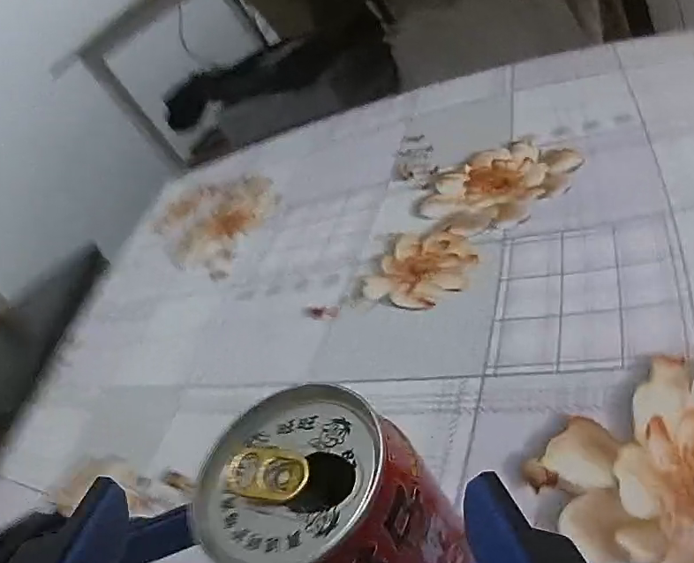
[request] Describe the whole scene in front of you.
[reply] A red can with a silver top and a gold tab is between the dark gripper fingers at the bottom of the view, and its mouth is open. The table behind it has a pale cloth printed with checks and large cream and orange flowers. Beyond the table there is a pale wall and some blurry dark and brownish items.
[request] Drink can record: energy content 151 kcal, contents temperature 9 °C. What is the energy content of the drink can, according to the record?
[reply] The drink can's energy content is 151 kcal.
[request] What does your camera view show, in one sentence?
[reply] An opened red drink can with a gold-coloured pull tab sits between my gripper's fingers, above a table covered with a floral and checked tablecloth.
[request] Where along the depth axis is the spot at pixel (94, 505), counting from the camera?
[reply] 101 millimeters
